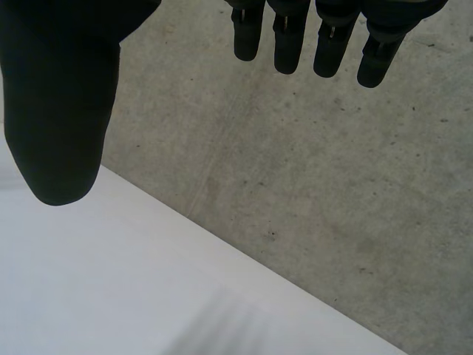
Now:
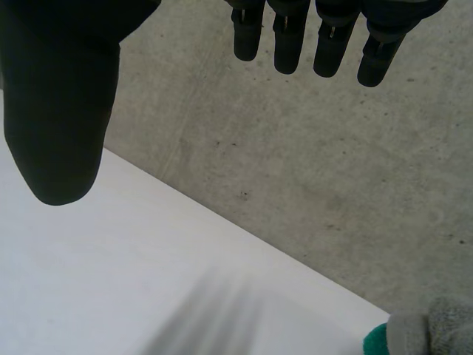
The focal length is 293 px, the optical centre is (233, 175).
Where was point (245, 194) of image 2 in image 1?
[273, 234]
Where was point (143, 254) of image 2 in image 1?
[175, 302]
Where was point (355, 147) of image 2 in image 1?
[387, 188]
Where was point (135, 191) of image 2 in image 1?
[164, 231]
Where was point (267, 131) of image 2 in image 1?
[295, 171]
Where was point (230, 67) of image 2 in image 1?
[258, 108]
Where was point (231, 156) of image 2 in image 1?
[259, 195]
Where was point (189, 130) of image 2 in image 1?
[217, 169]
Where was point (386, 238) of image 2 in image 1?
[424, 284]
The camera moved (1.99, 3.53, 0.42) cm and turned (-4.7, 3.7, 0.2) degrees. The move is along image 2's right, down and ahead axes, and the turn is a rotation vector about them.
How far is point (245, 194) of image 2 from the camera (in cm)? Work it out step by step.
In image 1: (273, 234)
Lens distortion: small
With the camera's turn undone = (273, 234) rotated by (4.7, -3.7, -0.2) degrees = (254, 209)
Shift in y = 209 - 194 = 15 px
Pixels from centre = 209 - 175 = 34 px
Depth = (focal length · move down - pixels from centre · move ahead) / shift = (293 · 3.53 - 34 · 0.42) / 15 = (1034.29 - 14.28) / 15 = 1020.01 / 15 = 68.0 cm
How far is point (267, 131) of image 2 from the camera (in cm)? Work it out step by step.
In image 1: (295, 171)
Lens distortion: small
With the camera's turn undone = (295, 171) rotated by (4.7, -3.7, -0.2) degrees = (276, 147)
Shift in y = 147 - 131 = 16 px
Pixels from centre = 147 - 175 = -28 px
Depth = (focal length · move down - pixels from centre · move ahead) / shift = (293 · 3.53 - (-28) · 0.42) / 16 = (1034.29 - (-11.76)) / 16 = 1046.05 / 16 = 65.4 cm
